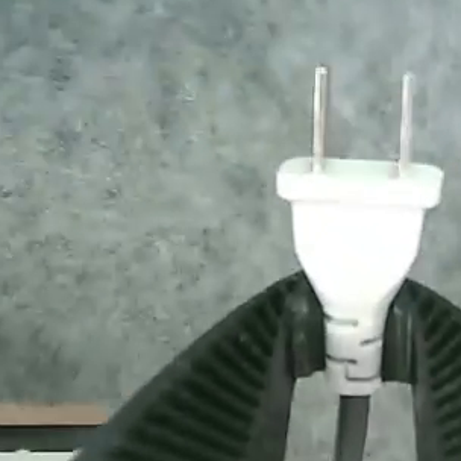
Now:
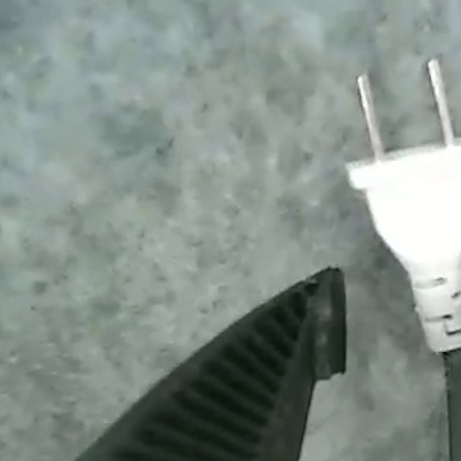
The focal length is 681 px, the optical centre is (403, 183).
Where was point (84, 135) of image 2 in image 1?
[211, 186]
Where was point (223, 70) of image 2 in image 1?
[295, 139]
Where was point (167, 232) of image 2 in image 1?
[262, 245]
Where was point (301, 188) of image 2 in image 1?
hidden
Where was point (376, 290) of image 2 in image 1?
hidden
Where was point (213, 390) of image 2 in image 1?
on the gripper
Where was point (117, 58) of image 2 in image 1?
[231, 136]
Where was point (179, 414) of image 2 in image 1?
on the gripper
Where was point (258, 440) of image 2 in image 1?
on the gripper
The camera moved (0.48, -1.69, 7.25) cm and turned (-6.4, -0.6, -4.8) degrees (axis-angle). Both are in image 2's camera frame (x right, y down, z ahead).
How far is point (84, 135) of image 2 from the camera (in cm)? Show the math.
Match in image 1: (211, 186)
Lens distortion: small
Corrected for the turn = (211, 186) rotated by (6.4, 0.6, 4.8) degrees = (221, 94)
Disparity in x = 221 - 84 = 137 px
Pixels from centre = 221 - 403 = -182 px
Depth = (focal length * move right - pixels from centre * move ahead) / disparity = (681 * 0.48 - (-182) * 7.25) / 137 = (326.88 - (-1319.5)) / 137 = 1646.38 / 137 = 12.0 cm
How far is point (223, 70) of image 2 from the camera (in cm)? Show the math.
Match in image 1: (295, 139)
Lens distortion: small
Corrected for the turn = (295, 139) rotated by (6.4, 0.6, 4.8) degrees = (308, 53)
Disparity in x = 308 - 223 = 85 px
Pixels from centre = 308 - 403 = -95 px
Depth = (focal length * move right - pixels from centre * move ahead) / disparity = (681 * 0.48 - (-95) * 7.25) / 85 = (326.88 - (-688.75)) / 85 = 1015.63 / 85 = 11.9 cm
